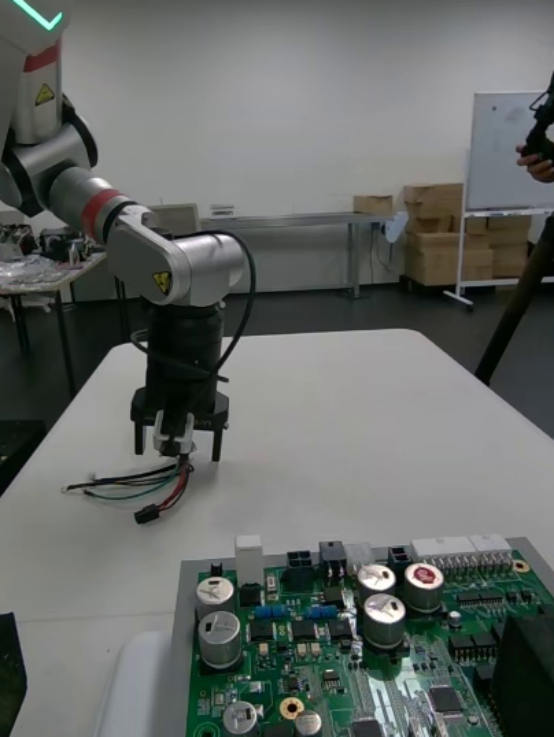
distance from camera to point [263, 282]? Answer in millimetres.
Depth: 5332 millimetres.
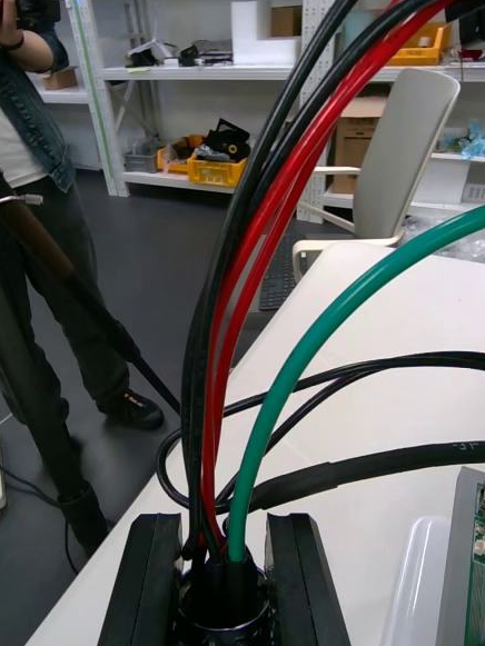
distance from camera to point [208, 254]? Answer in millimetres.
Depth: 2367 millimetres.
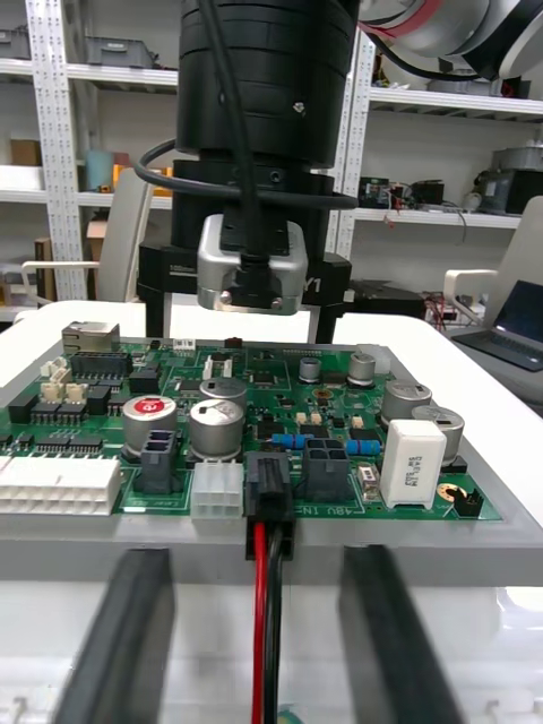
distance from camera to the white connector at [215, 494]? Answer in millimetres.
Depth: 120 millimetres.
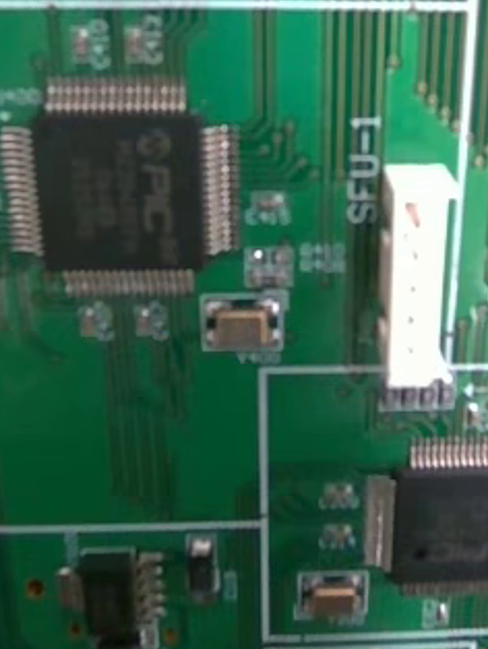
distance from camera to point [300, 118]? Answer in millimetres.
Depth: 46 millimetres.
